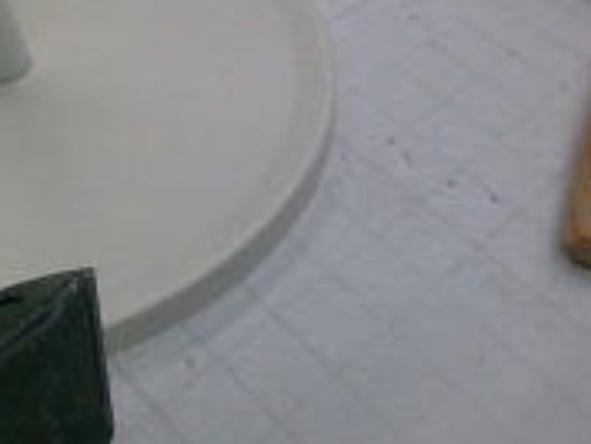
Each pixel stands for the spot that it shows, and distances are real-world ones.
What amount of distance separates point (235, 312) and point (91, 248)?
4.0cm

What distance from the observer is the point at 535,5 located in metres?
0.281

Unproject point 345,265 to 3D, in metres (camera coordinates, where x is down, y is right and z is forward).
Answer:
(0.012, 0.015, 0.204)

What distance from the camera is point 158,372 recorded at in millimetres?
184

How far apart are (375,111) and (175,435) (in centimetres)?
12.4

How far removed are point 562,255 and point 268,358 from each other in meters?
0.092

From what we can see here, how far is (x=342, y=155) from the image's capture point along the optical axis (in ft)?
0.755

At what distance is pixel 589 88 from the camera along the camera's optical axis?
9.94 inches

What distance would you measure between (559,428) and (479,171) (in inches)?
3.41

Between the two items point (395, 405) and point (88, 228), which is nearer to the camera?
point (395, 405)

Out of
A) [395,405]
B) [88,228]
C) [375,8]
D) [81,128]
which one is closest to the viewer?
[395,405]

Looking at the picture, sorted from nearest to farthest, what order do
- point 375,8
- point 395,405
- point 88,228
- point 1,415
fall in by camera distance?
point 1,415 < point 395,405 < point 88,228 < point 375,8

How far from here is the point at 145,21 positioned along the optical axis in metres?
0.251

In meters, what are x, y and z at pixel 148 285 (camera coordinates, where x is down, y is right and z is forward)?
(0.016, -0.036, 0.187)

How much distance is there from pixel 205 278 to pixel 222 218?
19mm

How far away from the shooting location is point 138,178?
209mm

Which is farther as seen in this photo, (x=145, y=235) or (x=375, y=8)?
(x=375, y=8)

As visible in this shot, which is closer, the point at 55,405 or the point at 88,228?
the point at 55,405

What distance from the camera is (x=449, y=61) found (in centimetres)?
25.9

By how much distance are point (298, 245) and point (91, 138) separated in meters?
0.068

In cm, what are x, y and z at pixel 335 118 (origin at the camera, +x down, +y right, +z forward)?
(-3.4, 1.4, 24.1)

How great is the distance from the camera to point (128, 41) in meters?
0.245

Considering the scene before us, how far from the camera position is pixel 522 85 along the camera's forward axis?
0.828 feet
